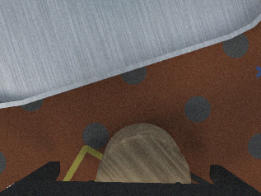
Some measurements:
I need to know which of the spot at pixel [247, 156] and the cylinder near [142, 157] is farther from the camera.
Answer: Farther: the spot at pixel [247, 156]
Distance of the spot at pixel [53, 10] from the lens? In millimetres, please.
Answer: 150 millimetres.
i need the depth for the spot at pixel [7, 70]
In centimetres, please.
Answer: Approximately 15.5 centimetres.
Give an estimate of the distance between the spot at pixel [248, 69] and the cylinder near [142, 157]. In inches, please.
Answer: Estimated: 3.5 inches.
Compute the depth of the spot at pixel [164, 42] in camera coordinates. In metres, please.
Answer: Maybe 0.151 metres.
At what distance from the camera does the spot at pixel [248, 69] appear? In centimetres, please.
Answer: Looks like 15.4 centimetres.
